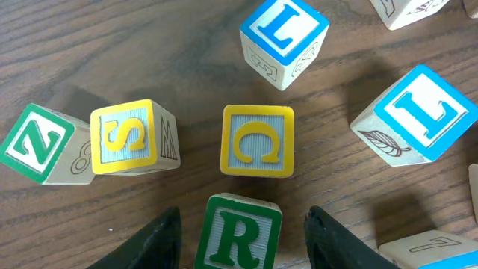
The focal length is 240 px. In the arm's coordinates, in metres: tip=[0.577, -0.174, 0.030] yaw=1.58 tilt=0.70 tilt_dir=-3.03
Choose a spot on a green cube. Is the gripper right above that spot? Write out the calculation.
Green cube: at (243, 219)
Going straight down, the gripper lands at: (238, 220)
Offset right in the picture ~ 0.002 m
Offset up in the picture ~ 0.001 m
Picture right, in the arm's axes = (cos(yaw), sin(yaw)) = (cos(1.58), sin(1.58)) = (-0.009, 1.000)
Picture up, in the arm's axes = (-sin(yaw), cos(yaw)) = (-1.000, -0.009)
Move = offset right * picture right + offset up * picture up = 0.002 * (-0.009, 1.000) + 0.001 * (-1.000, -0.009) = (-0.001, 0.002) m
New position = tip + move = (0.577, -0.174) + (-0.001, 0.002) = (0.576, -0.172) m
Distance to move = sqrt((-0.001)**2 + 0.002**2) = 0.002 m
Lined up (within 0.02 m)? 0.002 < 0.02, so yes
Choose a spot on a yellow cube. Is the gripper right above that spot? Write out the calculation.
Yellow cube: at (258, 125)
Going straight down, the gripper lands at: (238, 220)
Offset right in the picture ~ 0.008 m
Offset up in the picture ~ 0.038 m
Picture right, in the arm's axes = (cos(yaw), sin(yaw)) = (cos(1.58), sin(1.58)) = (-0.009, 1.000)
Picture up, in the arm's axes = (-sin(yaw), cos(yaw)) = (-1.000, -0.009)
Move = offset right * picture right + offset up * picture up = 0.008 * (-0.009, 1.000) + 0.038 * (-1.000, -0.009) = (-0.038, 0.008) m
New position = tip + move = (0.577, -0.174) + (-0.038, 0.008) = (0.539, -0.166) m
Distance to move = sqrt((-0.038)**2 + 0.008**2) = 0.039 m
Lined up (within 0.02 m)? 0.039 >= 0.02, so no
